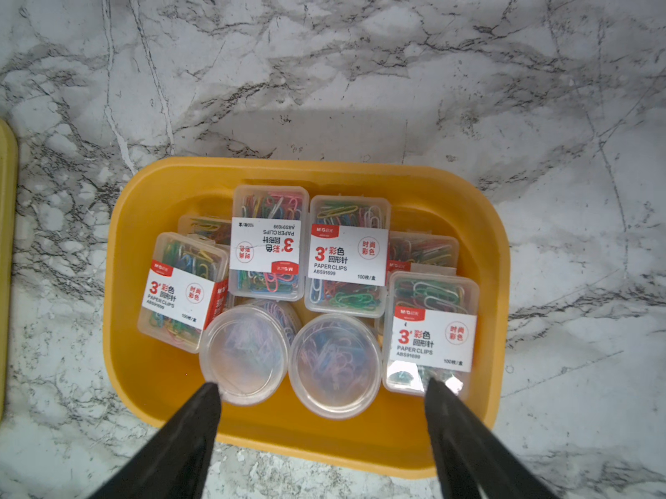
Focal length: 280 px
Estimate the true distance between the storage box at (324, 449) and the surface at (563, 143). (in millimeters)
258 mm
Estimate the true distance between the surface at (654, 28) and the surface at (557, 324). (in millimeters)
206 mm
Estimate the true distance between the surface at (16, 110) and the surface at (423, 87). (in millimeters)
388 mm
Estimate the true distance between the surface at (149, 275) and the surface at (164, 237). (in millimeters)
26 mm
